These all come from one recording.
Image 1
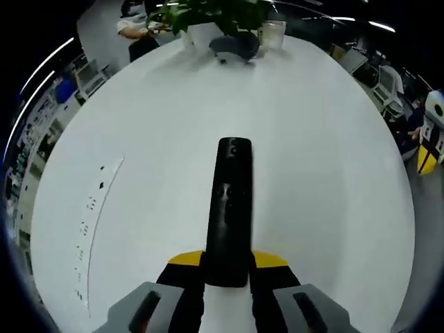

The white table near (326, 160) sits 6.8in from the camera.
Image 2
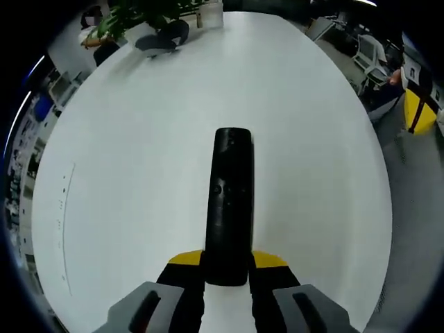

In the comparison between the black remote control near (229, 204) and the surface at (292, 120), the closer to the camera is the black remote control near (229, 204).
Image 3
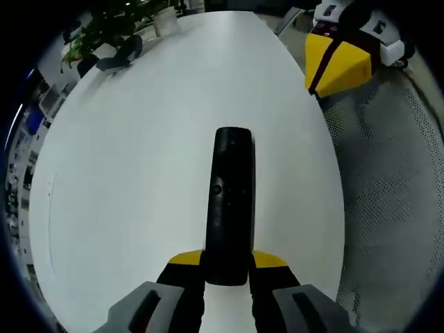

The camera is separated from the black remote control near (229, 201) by 4.6in.
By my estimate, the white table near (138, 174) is 6.0in from the camera.
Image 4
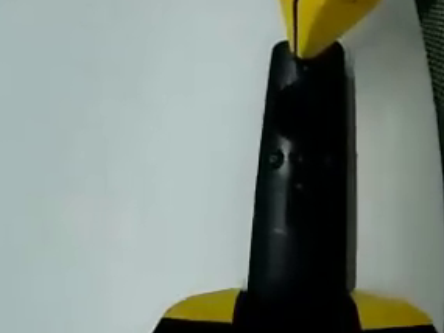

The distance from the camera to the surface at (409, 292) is 4.7in.
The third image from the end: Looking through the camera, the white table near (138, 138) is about 6.7in away.
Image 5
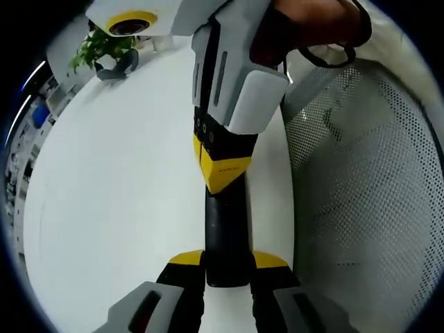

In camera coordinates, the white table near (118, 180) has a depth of 6.2in.
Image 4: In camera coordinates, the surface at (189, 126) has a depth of 6.7in.
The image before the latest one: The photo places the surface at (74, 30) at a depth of 9.0in.
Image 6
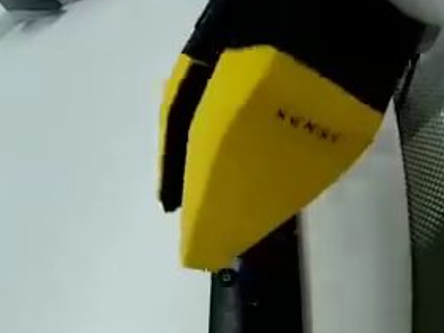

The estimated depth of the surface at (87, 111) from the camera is 9.7in.
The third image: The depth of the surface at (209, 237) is 4.4in.
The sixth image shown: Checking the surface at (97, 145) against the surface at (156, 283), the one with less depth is the surface at (156, 283).
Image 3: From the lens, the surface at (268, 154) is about 6.1in away.
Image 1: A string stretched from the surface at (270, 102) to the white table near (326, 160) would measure 5.3in.
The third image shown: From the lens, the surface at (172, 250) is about 5.0in away.
